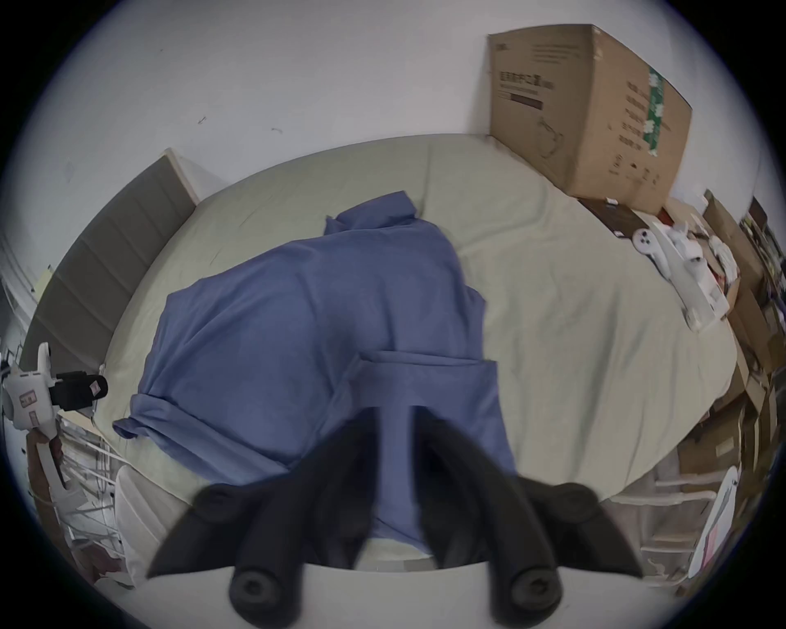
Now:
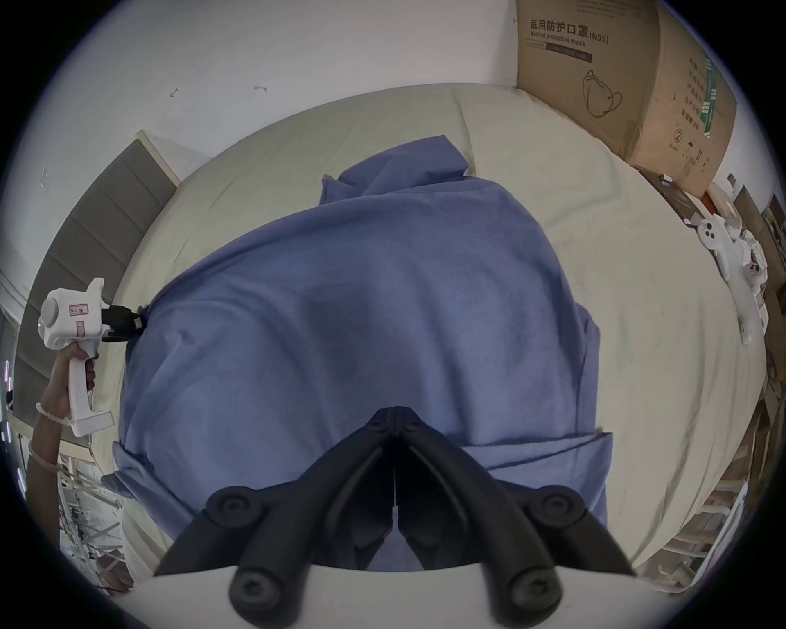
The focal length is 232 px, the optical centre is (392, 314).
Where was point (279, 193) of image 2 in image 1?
[294, 223]
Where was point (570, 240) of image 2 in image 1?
[479, 253]
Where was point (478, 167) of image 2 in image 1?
[426, 209]
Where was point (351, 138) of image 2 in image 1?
[346, 186]
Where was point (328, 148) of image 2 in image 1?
[330, 193]
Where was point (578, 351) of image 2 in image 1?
[470, 313]
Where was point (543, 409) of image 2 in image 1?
[443, 343]
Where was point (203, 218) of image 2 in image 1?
[232, 235]
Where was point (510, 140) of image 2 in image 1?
[459, 187]
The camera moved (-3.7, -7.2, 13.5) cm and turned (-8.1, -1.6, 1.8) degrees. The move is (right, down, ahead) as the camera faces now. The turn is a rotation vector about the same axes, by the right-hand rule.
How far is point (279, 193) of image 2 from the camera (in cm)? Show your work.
Same point in image 1: (294, 223)
Lens distortion: too large to triangulate
Estimated depth: about 29.3 cm
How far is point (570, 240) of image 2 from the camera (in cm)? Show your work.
Same point in image 1: (479, 253)
Lens distortion: too large to triangulate
Estimated depth: about 17.8 cm
